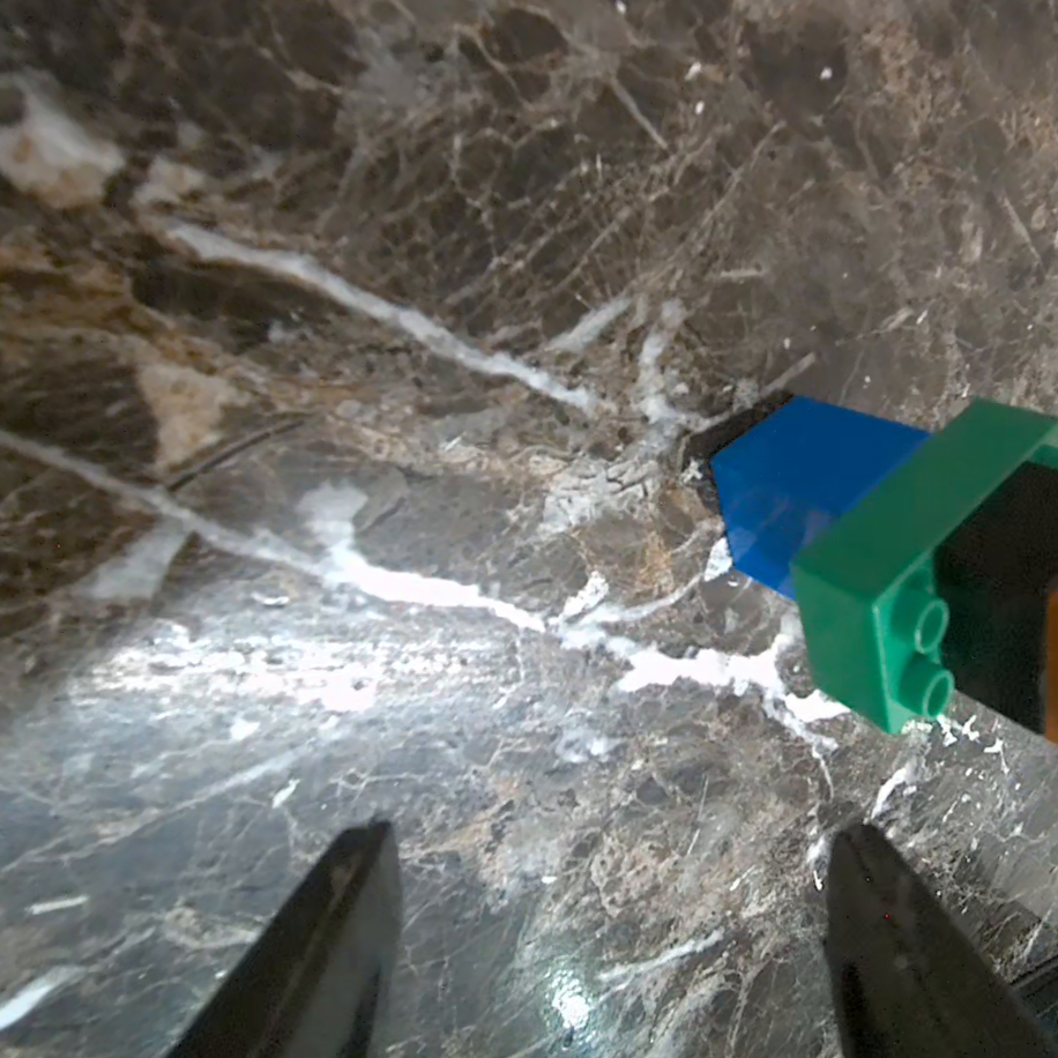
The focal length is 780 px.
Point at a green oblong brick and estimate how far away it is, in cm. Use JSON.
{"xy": [873, 613], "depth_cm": 13.3}
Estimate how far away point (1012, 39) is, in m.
0.22
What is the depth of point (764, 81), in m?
0.17
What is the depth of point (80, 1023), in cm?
12.7
